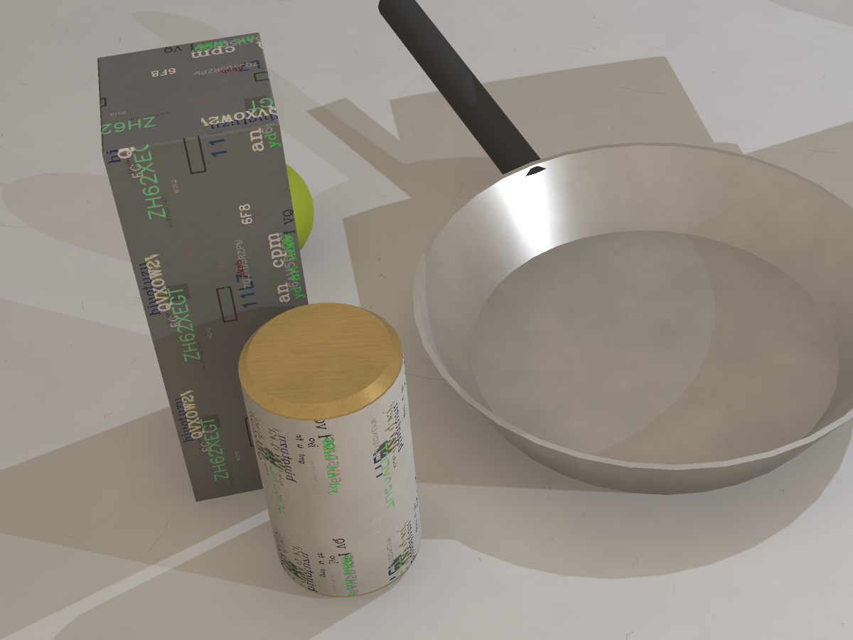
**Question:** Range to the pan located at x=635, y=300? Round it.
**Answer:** 74 centimetres.

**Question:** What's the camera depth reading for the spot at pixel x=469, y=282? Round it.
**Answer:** 74 centimetres.

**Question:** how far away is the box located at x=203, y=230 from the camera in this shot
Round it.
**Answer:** 55 centimetres.

